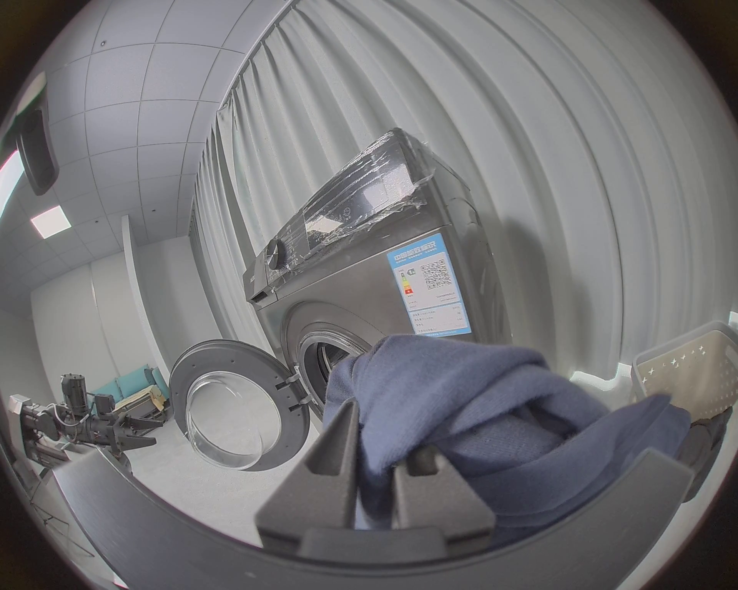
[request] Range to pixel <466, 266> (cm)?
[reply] 19.5 cm
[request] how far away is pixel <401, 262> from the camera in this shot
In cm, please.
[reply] 21.9 cm
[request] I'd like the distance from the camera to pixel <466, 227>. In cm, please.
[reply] 25.3 cm
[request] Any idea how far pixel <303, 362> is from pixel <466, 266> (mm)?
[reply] 430 mm
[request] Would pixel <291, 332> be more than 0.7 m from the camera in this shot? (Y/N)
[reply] N
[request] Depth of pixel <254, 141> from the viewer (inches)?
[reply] 44.4 in
